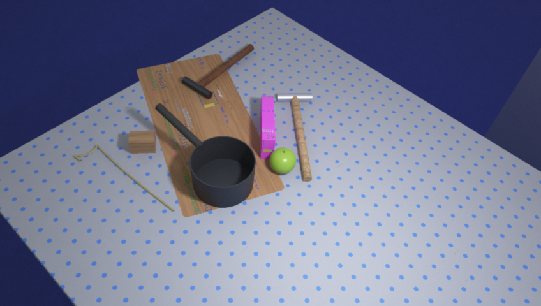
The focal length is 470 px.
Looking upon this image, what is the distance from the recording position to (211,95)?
1490 mm

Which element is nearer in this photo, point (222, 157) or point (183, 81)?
point (222, 157)

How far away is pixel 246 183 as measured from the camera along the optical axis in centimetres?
120.5

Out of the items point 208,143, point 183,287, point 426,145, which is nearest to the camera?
point 183,287

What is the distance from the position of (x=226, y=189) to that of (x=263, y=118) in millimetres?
263

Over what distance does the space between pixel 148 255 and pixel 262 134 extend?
0.434 metres

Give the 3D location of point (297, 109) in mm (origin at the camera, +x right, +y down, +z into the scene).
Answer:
(83, -134, 1456)

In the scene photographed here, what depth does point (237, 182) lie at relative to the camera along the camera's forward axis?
4.242 feet

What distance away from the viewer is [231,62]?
1579 millimetres

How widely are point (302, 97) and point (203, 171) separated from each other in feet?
1.348

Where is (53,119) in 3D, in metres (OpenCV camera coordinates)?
(-1.058, -0.164, 2.316)

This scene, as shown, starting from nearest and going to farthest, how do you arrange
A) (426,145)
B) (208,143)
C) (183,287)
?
(183,287) → (208,143) → (426,145)

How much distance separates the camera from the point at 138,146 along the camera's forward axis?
51.75 inches

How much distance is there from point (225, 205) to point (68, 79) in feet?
5.458

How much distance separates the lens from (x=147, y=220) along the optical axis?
120.5 centimetres

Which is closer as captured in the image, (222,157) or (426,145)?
(222,157)

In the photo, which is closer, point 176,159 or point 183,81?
point 176,159

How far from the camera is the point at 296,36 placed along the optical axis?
1.726 m

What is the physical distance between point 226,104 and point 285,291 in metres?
0.631

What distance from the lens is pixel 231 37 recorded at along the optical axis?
66.75 inches

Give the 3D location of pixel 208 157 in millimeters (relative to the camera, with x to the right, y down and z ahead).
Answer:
(-173, 13, 1317)

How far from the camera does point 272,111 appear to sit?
135.6 centimetres

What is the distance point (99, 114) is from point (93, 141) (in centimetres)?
10.6
